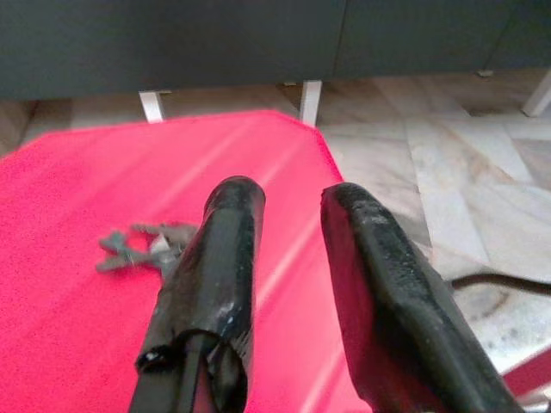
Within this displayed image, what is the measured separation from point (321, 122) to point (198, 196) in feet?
2.72

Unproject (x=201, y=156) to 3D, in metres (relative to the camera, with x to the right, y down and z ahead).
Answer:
(-0.061, -0.038, 0.305)

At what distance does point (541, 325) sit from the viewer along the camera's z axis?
0.66 metres

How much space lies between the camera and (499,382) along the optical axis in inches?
2.15

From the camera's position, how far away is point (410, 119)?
3.502ft

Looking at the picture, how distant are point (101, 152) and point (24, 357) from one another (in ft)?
0.59

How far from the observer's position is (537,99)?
1072 millimetres

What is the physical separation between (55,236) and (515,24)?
0.98 metres

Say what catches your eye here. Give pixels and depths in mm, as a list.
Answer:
- keys (165, 256): 212 mm

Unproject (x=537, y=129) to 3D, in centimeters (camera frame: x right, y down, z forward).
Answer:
(82.6, -21.5, 106.2)

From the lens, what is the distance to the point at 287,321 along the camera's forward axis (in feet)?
0.61

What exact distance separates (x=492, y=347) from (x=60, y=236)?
2.379 feet

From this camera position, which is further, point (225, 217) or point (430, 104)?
point (430, 104)

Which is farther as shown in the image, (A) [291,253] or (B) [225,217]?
(A) [291,253]

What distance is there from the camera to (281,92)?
1130mm

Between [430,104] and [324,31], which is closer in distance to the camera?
[324,31]

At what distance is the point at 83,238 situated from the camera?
228 mm

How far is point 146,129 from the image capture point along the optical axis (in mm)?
326
